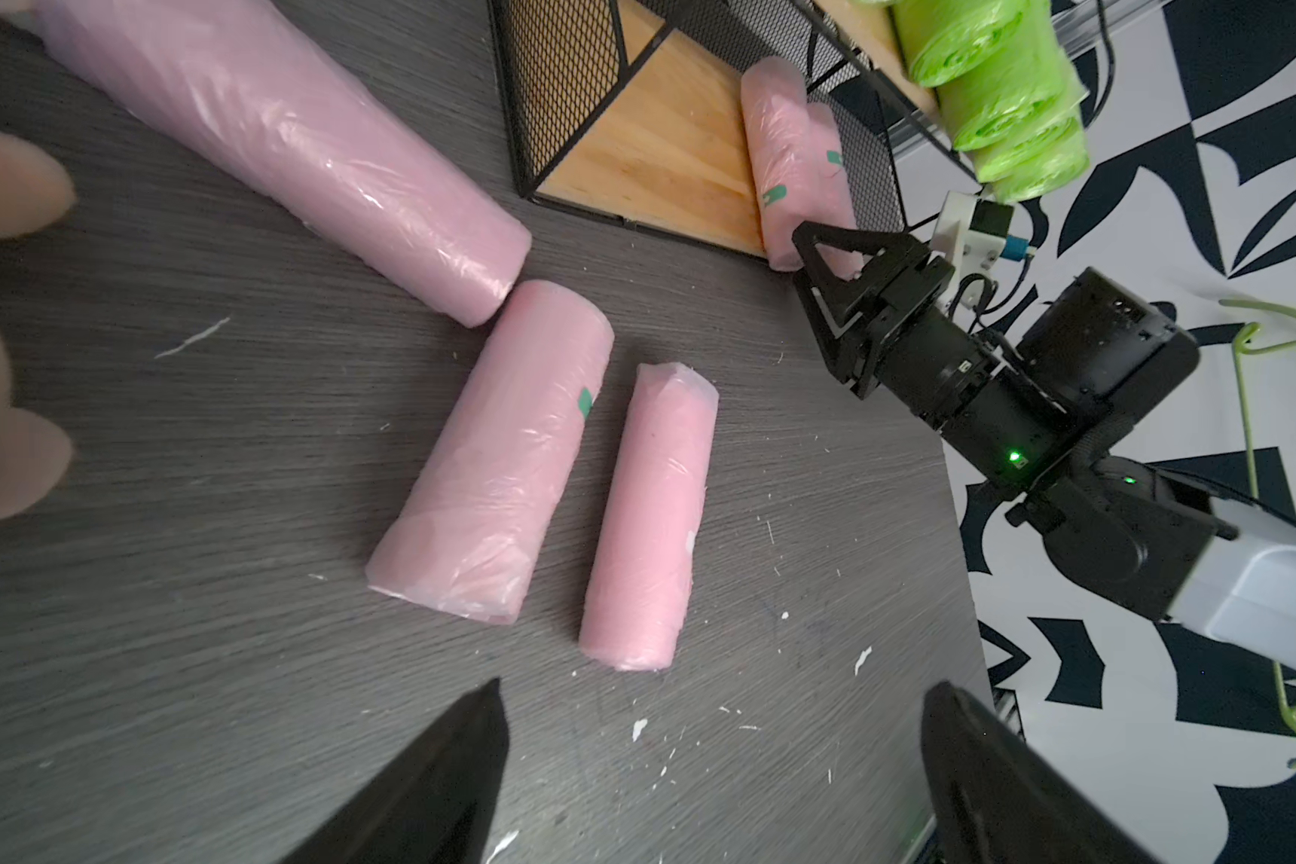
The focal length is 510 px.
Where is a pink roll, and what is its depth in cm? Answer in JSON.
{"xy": [206, 67], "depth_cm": 14.9}
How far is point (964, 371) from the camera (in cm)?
30.6
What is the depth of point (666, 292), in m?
0.34
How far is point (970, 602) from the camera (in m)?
0.63
